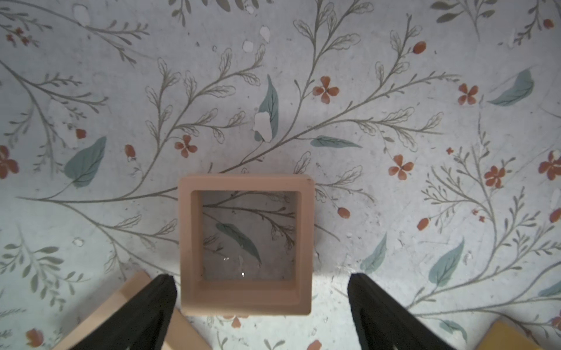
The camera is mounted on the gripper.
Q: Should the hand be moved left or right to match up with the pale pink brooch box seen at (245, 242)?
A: left
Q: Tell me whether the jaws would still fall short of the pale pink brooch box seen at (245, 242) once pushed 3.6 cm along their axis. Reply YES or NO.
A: NO
